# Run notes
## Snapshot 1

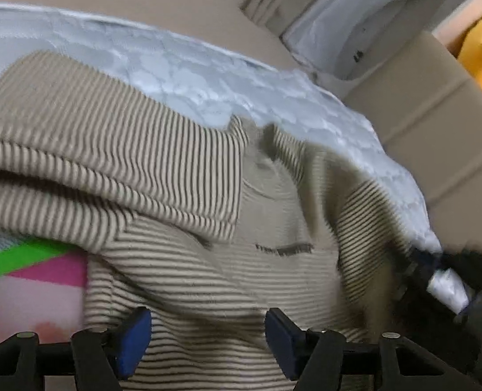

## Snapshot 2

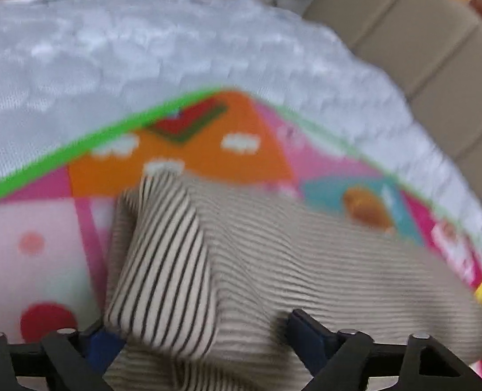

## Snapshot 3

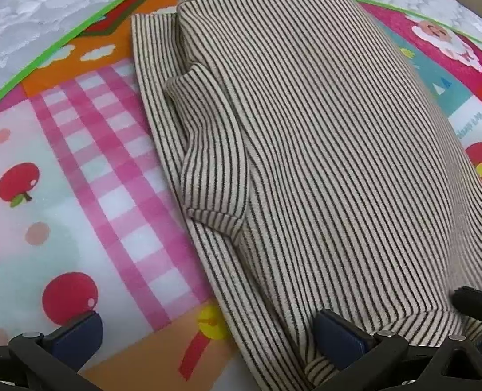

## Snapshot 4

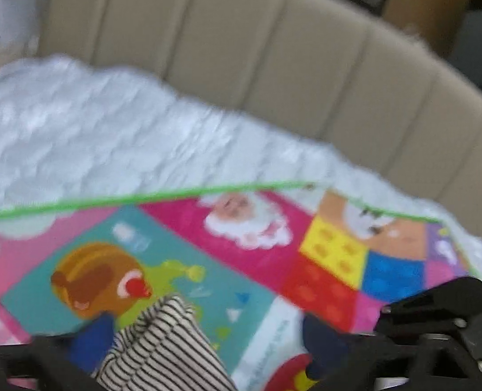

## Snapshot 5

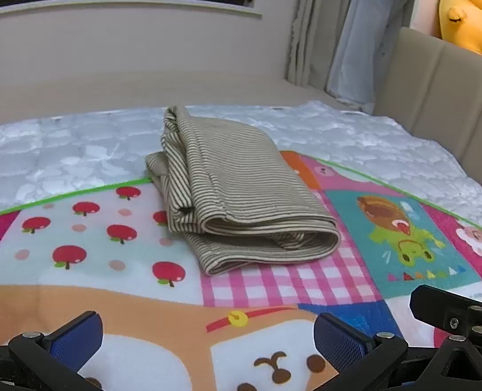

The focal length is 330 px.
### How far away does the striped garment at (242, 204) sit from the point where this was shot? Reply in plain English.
In camera coordinates, the striped garment at (242, 204) has a depth of 12.1 inches.

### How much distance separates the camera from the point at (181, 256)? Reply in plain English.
The camera sees the point at (181, 256) at a depth of 11.9 inches.

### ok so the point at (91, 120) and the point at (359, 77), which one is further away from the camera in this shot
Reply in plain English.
Of the two, the point at (91, 120) and the point at (359, 77), the farther is the point at (359, 77).

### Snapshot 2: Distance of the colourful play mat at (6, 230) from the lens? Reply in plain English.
Looking through the camera, the colourful play mat at (6, 230) is about 5.6 inches away.

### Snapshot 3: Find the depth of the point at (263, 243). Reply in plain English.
The distance from the camera to the point at (263, 243) comes out to 6.0 inches.

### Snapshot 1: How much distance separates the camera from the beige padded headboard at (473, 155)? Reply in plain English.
The depth at the beige padded headboard at (473, 155) is 25.3 inches.

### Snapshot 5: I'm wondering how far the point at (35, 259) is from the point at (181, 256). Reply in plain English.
The point at (35, 259) lies at a distance from the point at (181, 256) of about 5.2 inches.

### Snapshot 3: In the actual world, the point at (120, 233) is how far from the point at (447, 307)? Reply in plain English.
The Euclidean distance from the point at (120, 233) to the point at (447, 307) measures 6.8 inches.

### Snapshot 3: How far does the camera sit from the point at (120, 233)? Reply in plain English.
The distance from the camera to the point at (120, 233) is 6.4 inches.

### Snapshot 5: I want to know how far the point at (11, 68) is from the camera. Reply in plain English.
From the lens, the point at (11, 68) is about 42.5 inches away.

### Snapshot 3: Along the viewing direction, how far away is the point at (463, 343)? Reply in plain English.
The point at (463, 343) has a depth from the camera of 3.0 inches.

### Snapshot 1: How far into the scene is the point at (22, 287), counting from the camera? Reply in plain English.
The camera is separated from the point at (22, 287) by 4.7 inches.

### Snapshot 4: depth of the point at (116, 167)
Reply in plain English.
The range from the camera to the point at (116, 167) is 16.0 inches.

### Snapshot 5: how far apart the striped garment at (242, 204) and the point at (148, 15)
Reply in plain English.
Going straight from the striped garment at (242, 204) to the point at (148, 15) covers 51.8 inches.

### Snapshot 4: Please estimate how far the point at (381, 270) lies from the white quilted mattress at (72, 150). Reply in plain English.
The real-world distance between the point at (381, 270) and the white quilted mattress at (72, 150) is approximately 17.9 inches.

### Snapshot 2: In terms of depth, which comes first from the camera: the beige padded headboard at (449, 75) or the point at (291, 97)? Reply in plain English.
The beige padded headboard at (449, 75) and the point at (291, 97) differ in depth, and the closer of them is the point at (291, 97).

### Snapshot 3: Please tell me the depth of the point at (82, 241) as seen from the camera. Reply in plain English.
The picture puts the point at (82, 241) at a depth of 6.1 inches.

